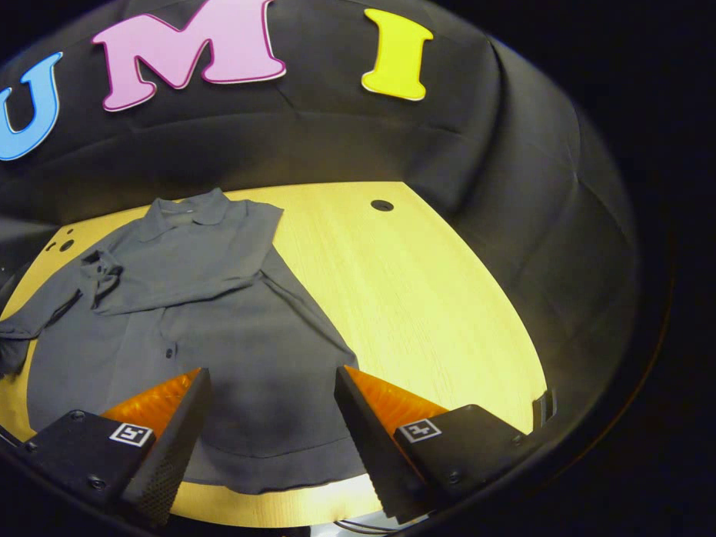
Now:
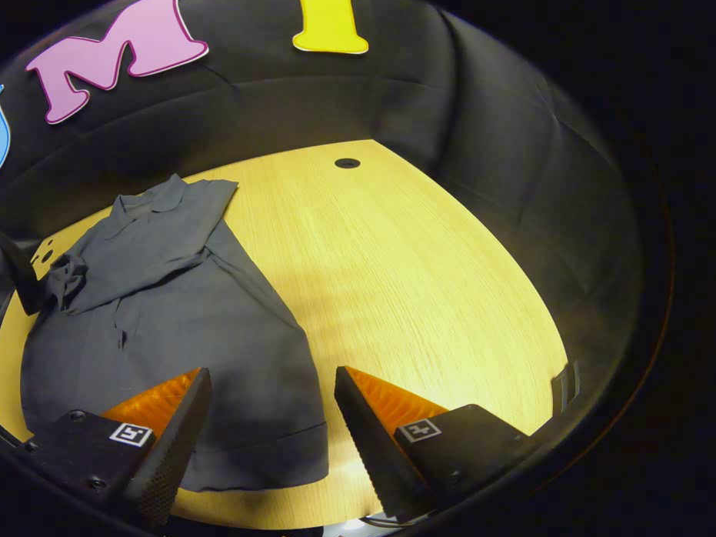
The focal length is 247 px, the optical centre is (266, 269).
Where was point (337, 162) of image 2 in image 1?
[373, 203]
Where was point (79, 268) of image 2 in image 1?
[115, 268]
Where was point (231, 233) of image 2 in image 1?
[281, 259]
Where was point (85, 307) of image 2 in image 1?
[121, 310]
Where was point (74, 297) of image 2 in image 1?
[105, 297]
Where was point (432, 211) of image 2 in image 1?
[453, 260]
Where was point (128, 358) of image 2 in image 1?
[180, 370]
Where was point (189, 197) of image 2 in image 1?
[234, 215]
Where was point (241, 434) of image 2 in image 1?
[296, 442]
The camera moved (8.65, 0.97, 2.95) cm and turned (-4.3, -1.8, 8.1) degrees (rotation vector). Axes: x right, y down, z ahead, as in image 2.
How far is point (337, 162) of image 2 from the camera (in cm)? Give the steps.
Match in image 1: (373, 203)
Lens distortion: too large to triangulate
Estimated depth ≈ 47.4 cm
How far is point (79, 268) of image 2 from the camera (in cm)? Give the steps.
Match in image 1: (115, 268)
Lens distortion: too large to triangulate
Estimated depth ≈ 36.2 cm
